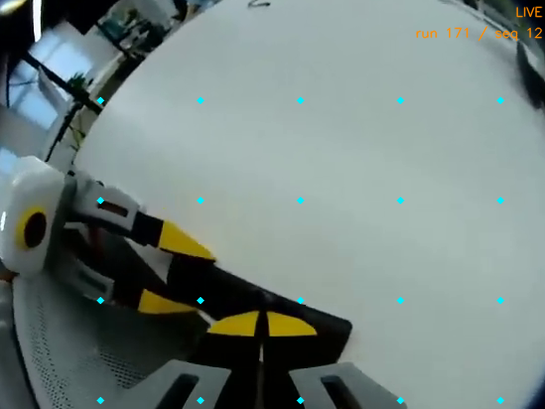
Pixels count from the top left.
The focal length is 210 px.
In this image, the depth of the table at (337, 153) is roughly 16.4cm.
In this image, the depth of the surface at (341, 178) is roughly 15.6cm.
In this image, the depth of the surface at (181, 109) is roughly 26.9cm.
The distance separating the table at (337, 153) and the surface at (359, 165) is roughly 2.1cm.
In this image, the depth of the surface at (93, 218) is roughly 10.8cm.
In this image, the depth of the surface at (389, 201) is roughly 13.8cm.
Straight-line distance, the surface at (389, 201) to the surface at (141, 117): 41.4cm.
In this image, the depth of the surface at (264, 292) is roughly 12.8cm.
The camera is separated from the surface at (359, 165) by 15.5cm.
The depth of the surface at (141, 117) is 31.9cm.
